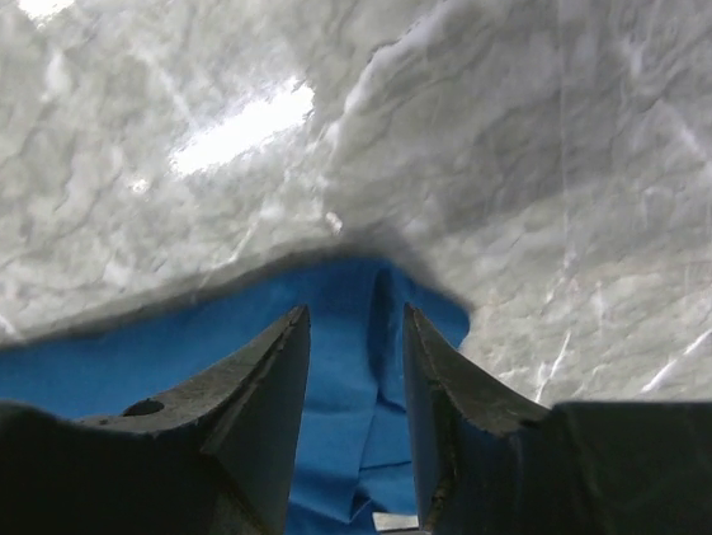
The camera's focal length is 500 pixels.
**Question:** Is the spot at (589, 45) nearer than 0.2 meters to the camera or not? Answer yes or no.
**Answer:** yes

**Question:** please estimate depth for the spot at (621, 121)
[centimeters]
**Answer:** 12.3 centimeters

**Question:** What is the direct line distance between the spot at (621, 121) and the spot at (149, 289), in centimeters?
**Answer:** 16.7 centimeters

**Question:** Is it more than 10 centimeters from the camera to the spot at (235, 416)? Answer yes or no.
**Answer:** no

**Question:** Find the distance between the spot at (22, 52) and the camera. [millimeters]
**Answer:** 126 millimeters

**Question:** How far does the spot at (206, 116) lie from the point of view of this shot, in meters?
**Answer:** 0.134 meters

